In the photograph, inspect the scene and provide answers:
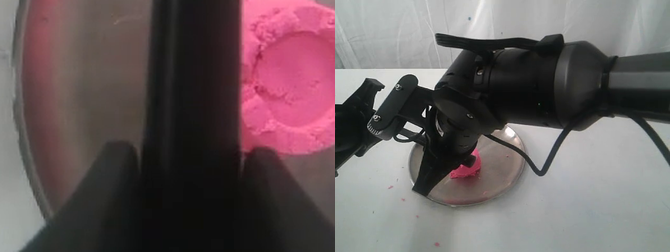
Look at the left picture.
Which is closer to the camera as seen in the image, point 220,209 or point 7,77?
point 220,209

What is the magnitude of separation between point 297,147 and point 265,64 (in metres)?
0.037

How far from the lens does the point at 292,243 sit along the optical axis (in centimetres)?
8.5

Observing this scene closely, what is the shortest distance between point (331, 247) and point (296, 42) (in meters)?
0.186

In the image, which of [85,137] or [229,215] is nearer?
[229,215]

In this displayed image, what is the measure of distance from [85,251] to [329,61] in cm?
20.3

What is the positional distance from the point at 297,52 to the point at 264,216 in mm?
178

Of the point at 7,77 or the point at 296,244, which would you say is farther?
the point at 7,77

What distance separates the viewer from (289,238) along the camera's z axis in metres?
0.086

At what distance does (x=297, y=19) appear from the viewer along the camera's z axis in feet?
0.831

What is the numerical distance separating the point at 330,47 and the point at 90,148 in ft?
0.364

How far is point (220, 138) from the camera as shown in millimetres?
116

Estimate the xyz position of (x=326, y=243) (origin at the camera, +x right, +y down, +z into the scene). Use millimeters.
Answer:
(21, 16, 86)

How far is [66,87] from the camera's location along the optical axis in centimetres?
26.9

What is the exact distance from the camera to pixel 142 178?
114mm

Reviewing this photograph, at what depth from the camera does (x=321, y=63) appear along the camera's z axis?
10.41 inches

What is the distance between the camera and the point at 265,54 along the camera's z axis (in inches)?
10.10

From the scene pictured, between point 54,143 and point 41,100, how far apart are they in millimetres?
19

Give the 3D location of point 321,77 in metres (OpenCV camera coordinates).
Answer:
(0.066, -0.021, 0.265)

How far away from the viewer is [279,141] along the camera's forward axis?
10.25 inches

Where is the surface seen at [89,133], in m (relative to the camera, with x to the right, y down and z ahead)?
(-0.033, 0.003, 0.271)
